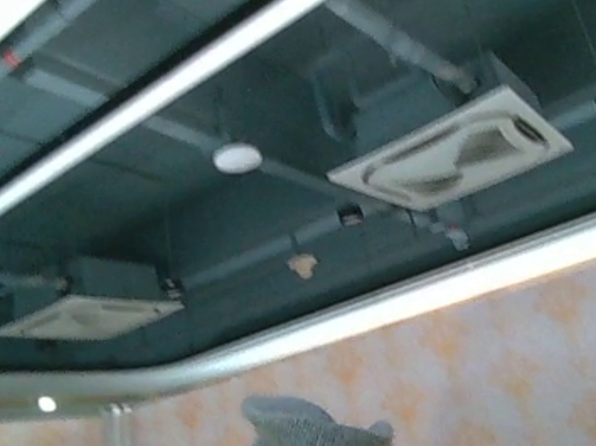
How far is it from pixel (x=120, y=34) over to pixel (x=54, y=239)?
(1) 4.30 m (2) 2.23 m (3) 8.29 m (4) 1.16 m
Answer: (2) 2.23 m
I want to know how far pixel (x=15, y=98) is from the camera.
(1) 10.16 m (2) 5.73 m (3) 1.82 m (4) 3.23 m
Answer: (4) 3.23 m
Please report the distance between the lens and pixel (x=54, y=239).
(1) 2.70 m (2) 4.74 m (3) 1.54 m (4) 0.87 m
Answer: (2) 4.74 m
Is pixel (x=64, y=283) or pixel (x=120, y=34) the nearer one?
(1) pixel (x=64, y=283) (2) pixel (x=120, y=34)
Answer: (2) pixel (x=120, y=34)
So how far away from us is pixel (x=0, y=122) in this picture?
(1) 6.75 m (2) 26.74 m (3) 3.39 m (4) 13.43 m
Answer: (3) 3.39 m
